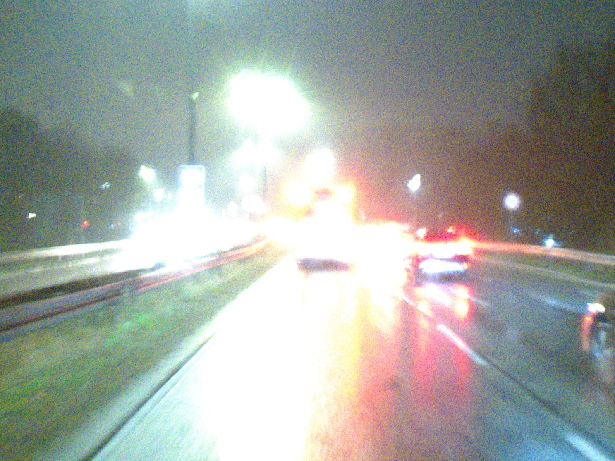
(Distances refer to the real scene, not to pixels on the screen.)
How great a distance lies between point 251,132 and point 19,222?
86.8 feet

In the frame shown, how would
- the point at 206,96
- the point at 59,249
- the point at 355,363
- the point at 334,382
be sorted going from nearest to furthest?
the point at 334,382, the point at 355,363, the point at 206,96, the point at 59,249

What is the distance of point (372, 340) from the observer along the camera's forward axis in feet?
31.3

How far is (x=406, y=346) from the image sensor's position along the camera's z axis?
9135mm

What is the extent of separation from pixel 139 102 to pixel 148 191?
214cm

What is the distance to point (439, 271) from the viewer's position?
67.8 feet

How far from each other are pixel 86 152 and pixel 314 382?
188 ft

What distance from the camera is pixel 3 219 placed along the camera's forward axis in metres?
39.0

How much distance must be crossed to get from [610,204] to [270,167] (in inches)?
646

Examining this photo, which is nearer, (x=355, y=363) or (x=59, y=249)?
(x=355, y=363)

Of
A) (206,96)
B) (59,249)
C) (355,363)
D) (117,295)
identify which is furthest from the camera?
(59,249)

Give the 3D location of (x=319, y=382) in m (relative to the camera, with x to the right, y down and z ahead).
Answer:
(0.13, 1.53, 7.07)

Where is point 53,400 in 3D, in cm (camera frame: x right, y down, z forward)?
(-222, 142, 601)

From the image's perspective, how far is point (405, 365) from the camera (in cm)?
777

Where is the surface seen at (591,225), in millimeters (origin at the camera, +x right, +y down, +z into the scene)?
(15418, -237, 35437)

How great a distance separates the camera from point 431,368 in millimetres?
7602

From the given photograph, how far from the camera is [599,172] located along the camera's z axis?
105 feet

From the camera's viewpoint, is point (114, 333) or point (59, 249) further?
point (59, 249)

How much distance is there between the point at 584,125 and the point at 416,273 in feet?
60.0

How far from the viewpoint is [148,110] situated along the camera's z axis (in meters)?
17.1

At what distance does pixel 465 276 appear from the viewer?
20673 mm

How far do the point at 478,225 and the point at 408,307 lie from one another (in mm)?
40030

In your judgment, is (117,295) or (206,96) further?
(206,96)
